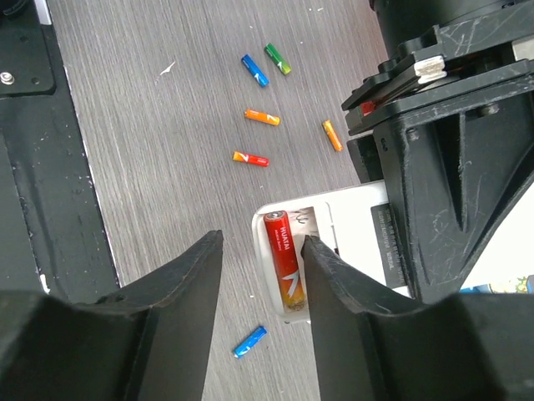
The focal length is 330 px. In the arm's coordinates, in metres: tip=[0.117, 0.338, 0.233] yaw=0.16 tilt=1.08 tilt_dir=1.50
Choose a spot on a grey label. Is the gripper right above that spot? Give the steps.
Grey label: pixel (382, 220)
Going straight down, the gripper lands at: (262, 239)
Error right in the image ≈ 0.039 m
Error up in the image ≈ 0.007 m
Image right, in the arm's axes = (cos(yaw), sin(yaw)) = (cos(0.16), sin(0.16)) = (0.987, 0.159)
Image up, in the arm's axes = (-sin(yaw), cos(yaw)) = (-0.159, 0.987)
Move = error right × image right + error up × image up = 0.039 × (0.987, 0.159) + 0.007 × (-0.159, 0.987) = (0.037, 0.013) m
Goal = tip + move = (0.117, 0.338) + (0.037, 0.013) = (0.154, 0.351) m
Length of the move = √(0.037² + 0.013²) = 0.039 m
Lined up (within 0.02 m)? 0.039 ≥ 0.02, so no
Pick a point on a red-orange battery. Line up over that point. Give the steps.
Red-orange battery: pixel (277, 221)
Going straight down, the gripper lands at: (262, 239)
Error right in the image ≈ -0.002 m
Error up in the image ≈ 0.006 m
Image right, in the arm's axes = (cos(yaw), sin(yaw)) = (cos(0.16), sin(0.16)) = (0.987, 0.159)
Image up, in the arm's axes = (-sin(yaw), cos(yaw)) = (-0.159, 0.987)
Move = error right × image right + error up × image up = -0.002 × (0.987, 0.159) + 0.006 × (-0.159, 0.987) = (-0.003, 0.006) m
Goal = tip + move = (0.117, 0.338) + (-0.003, 0.006) = (0.114, 0.344) m
Length of the move = √((-0.003)² + 0.006²) = 0.007 m
Lined up before moving (within 0.02 m)? 0.007 < 0.02, so yes
